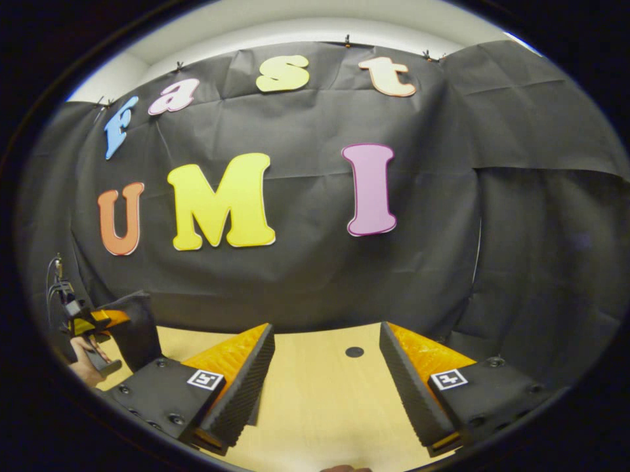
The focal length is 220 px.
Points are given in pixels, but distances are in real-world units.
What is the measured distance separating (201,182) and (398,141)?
662 mm

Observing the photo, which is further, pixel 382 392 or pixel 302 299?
pixel 302 299

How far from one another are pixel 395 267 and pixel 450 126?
0.69 meters

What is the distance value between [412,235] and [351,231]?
0.748 ft

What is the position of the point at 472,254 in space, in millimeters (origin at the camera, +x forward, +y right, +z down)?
(680, 638, 79)

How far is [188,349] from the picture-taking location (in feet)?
1.72

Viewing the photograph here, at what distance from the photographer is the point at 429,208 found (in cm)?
65.9

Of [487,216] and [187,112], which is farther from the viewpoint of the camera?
[487,216]

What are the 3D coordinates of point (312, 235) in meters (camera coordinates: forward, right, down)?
(0.618, -0.007, -0.001)

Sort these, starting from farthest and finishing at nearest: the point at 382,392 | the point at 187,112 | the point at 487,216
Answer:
the point at 487,216 → the point at 187,112 → the point at 382,392

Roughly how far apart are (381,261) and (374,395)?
18.68 inches

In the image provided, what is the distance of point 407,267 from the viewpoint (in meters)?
0.69

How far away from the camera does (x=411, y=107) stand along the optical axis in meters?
0.58

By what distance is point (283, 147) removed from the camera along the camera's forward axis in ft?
1.97

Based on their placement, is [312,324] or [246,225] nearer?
[246,225]

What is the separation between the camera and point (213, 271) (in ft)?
2.02

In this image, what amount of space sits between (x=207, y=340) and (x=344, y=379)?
50.3 cm

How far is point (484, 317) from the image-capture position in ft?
2.02

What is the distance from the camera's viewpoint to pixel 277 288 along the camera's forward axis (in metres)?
0.64

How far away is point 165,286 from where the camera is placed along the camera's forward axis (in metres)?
0.62

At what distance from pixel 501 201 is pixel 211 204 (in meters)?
1.03

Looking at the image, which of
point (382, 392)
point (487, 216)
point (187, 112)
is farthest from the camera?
point (487, 216)

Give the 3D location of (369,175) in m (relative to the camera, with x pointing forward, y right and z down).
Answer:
(0.606, 0.166, -0.213)
